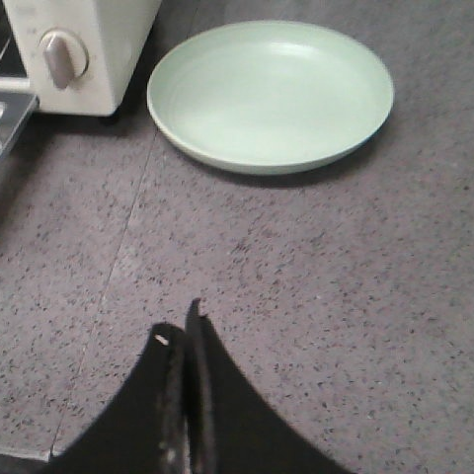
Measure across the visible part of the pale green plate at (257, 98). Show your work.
Physical size: about 19.4 cm
Opposite edges: (147, 98), (392, 98)
Size in the image = 392 - 147 = 245 px
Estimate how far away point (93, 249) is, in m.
0.34
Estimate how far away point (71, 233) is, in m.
0.35
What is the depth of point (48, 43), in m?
0.34
